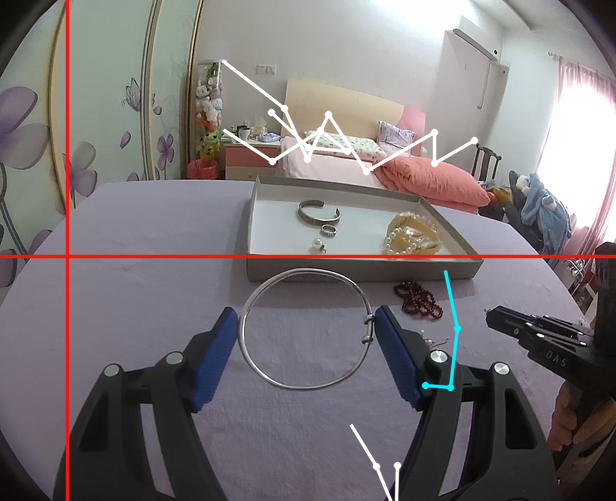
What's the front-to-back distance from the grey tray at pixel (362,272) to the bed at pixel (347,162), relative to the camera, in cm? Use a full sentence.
Relative to the grey tray at pixel (362,272), the bed at pixel (347,162) is further back by 142.8 cm.
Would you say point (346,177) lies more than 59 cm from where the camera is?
yes
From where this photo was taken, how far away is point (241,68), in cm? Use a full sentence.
In this image, the depth of point (241,68) is roughly 158.0 cm.
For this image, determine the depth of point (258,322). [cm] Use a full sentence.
Seen from the camera, point (258,322) lies at a depth of 20.1 cm.
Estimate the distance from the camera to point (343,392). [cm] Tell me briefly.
Measured from the camera, point (343,392) is 16.0 cm away.
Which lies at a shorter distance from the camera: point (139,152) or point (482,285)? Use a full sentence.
Measured from the camera, the closer of point (139,152) and point (482,285) is point (482,285).
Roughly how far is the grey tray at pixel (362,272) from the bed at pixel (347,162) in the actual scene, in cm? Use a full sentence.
A string stretched from the grey tray at pixel (362,272) to the bed at pixel (347,162) would measure 160.5 cm.
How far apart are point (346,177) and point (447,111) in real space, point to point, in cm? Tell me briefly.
As the crow flies, point (346,177) to point (447,111) is 192.9 cm.
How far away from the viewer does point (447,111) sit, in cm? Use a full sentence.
As far as I can tell, point (447,111) is 204.9 cm from the camera.
